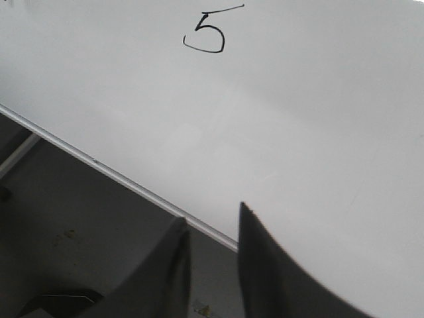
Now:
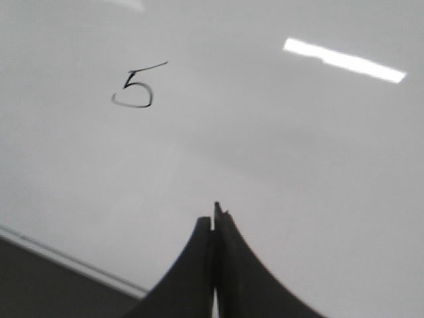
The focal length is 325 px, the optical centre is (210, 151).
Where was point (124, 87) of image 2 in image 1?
[197, 28]
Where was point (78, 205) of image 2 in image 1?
[143, 142]
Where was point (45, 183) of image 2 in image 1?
[114, 117]
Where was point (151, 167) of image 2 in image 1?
[215, 115]
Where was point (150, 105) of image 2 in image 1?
[220, 50]
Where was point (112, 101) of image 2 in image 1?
[183, 43]
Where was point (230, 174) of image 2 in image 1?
[297, 132]
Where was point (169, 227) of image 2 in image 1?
[227, 174]
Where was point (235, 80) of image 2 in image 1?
[319, 31]
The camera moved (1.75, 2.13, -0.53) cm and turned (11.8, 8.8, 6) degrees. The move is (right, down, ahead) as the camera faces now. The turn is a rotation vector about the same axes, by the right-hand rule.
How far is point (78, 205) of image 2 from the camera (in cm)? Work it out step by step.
Same point in image 1: (143, 142)
Lens distortion: small
With the camera's turn undone = (143, 142) rotated by (-11.8, -8.8, -6) degrees = (90, 221)
Shift in y = 221 - 205 = 16 px
Pixels from centre = 221 - 151 = 70 px
Depth = (focal length * move down - pixels from centre * move ahead) / shift = (325 * 2.13 - 70 * (-0.53)) / 16 = (692.25 - (-37.1)) / 16 = 729.35 / 16 = 45.6 cm
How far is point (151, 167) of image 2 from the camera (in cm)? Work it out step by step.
Same point in image 1: (215, 115)
Lens distortion: small
With the camera's turn undone = (215, 115) rotated by (-11.8, -8.8, -6) degrees = (164, 184)
Shift in y = 184 - 167 = 17 px
Pixels from centre = 184 - 151 = 33 px
Depth = (focal length * move down - pixels from centre * move ahead) / shift = (325 * 2.13 - 33 * (-0.53)) / 17 = (692.25 - (-17.49)) / 17 = 709.74 / 17 = 41.7 cm
